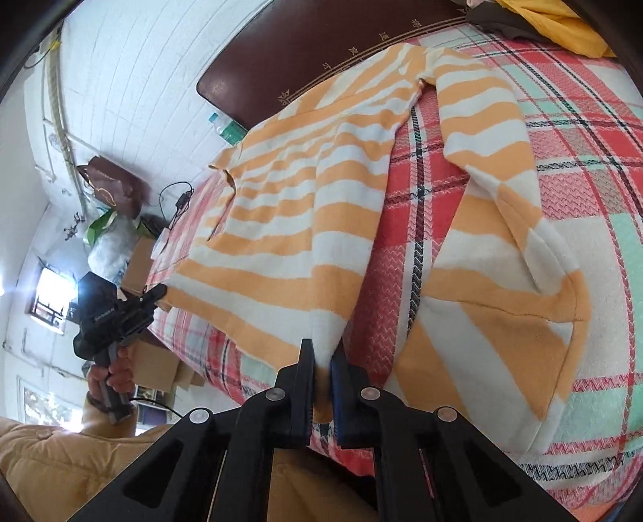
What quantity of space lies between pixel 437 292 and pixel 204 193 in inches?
31.28

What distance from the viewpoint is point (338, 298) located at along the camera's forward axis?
0.445 feet

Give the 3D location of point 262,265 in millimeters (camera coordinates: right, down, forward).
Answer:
(-55, -13, 221)

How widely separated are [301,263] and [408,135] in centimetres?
15.1

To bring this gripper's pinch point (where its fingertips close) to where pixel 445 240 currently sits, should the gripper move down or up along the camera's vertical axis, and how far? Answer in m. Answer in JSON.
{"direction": "up", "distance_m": 0.059}

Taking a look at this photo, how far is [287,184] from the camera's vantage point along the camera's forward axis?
0.910ft

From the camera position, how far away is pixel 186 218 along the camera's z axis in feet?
2.545

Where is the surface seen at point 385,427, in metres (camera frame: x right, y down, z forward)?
(0.019, 0.044, 0.063)

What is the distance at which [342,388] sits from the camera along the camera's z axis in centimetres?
8.6

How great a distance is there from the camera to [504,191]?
0.097 meters

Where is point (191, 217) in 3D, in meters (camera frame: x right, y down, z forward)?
(-0.420, -0.202, 0.699)

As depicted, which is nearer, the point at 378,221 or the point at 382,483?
the point at 382,483

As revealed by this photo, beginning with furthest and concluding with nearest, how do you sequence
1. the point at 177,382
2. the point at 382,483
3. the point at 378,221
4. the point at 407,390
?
the point at 177,382, the point at 378,221, the point at 407,390, the point at 382,483

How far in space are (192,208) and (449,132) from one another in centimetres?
83.6

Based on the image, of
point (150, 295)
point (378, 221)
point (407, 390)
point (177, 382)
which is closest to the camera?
point (407, 390)

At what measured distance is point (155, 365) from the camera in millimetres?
1142

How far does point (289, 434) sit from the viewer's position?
0.067 m

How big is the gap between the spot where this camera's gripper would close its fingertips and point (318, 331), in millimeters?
13

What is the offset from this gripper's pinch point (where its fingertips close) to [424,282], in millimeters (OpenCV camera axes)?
(55, -35, 0)

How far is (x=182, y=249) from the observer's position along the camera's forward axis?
1.999 ft

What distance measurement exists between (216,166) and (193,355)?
1.143 feet

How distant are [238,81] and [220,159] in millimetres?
268

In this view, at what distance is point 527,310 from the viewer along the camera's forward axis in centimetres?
8.4

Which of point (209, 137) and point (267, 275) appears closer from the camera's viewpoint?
point (267, 275)

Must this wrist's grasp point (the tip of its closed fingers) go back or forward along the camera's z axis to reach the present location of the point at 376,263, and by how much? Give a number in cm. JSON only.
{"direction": "forward", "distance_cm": 2.9}

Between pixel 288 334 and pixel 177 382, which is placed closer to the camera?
pixel 288 334

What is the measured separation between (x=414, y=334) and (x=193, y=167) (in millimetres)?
1003
